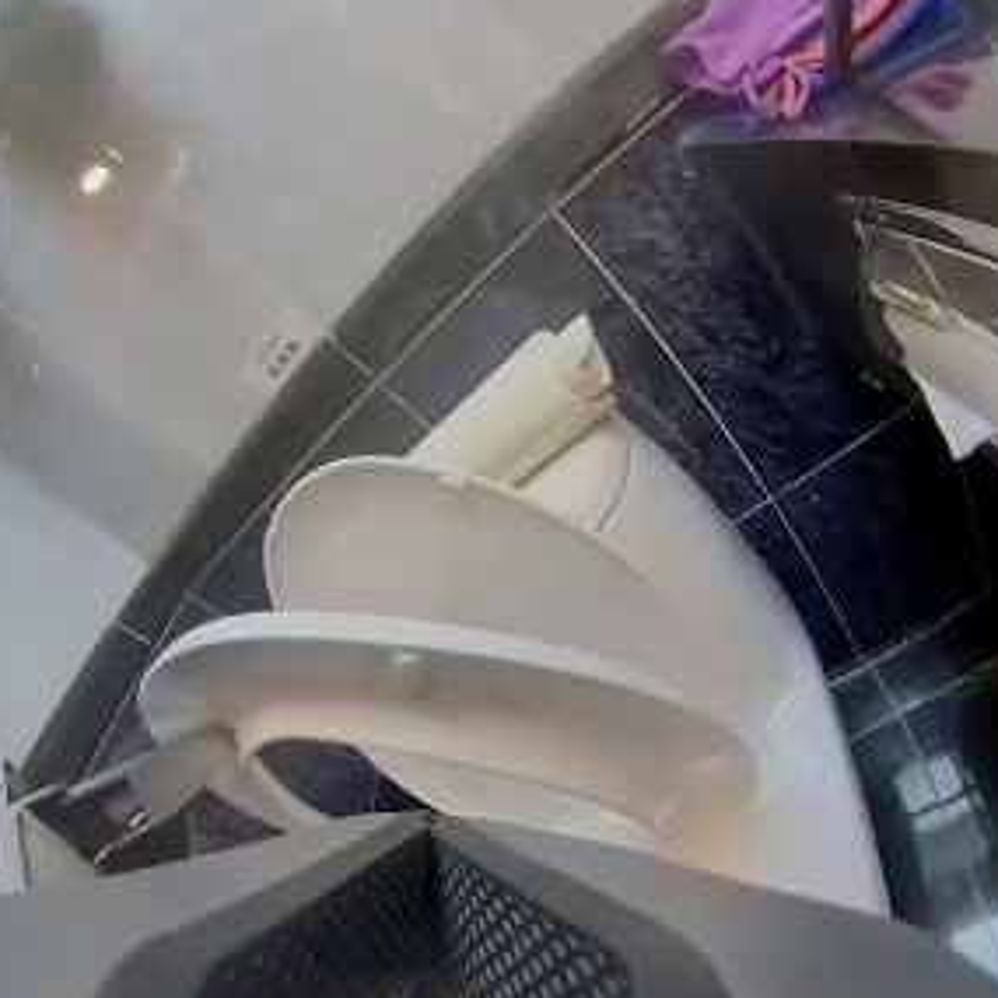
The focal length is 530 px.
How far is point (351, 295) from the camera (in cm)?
47.0
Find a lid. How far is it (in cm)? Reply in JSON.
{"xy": [379, 534], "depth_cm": 40.5}
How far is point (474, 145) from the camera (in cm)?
37.8
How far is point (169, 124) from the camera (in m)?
0.37
